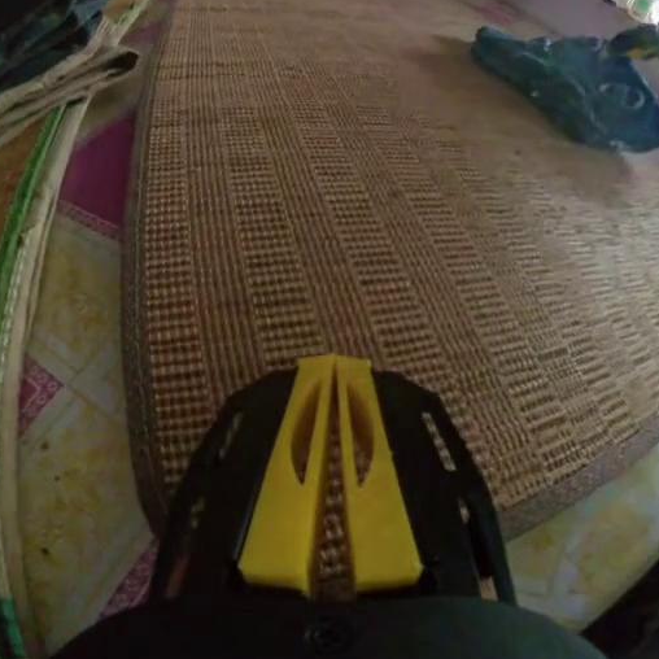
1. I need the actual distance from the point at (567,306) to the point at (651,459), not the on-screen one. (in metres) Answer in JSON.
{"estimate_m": 0.17}
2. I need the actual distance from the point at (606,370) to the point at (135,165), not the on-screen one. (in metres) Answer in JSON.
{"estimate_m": 0.48}
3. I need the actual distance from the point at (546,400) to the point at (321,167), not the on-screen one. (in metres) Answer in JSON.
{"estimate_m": 0.29}
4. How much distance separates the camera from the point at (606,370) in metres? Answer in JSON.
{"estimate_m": 0.27}
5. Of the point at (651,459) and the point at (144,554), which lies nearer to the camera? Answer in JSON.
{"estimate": "point at (144,554)"}
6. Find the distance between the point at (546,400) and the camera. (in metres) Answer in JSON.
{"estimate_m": 0.25}
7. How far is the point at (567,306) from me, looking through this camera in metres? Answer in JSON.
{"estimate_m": 0.30}
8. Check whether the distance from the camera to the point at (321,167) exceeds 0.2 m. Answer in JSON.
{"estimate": true}
